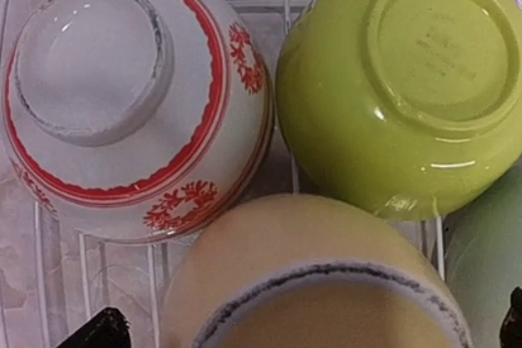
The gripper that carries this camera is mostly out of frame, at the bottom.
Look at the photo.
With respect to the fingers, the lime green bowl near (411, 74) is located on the right.
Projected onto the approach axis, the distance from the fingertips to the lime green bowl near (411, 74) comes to 0.07 metres.
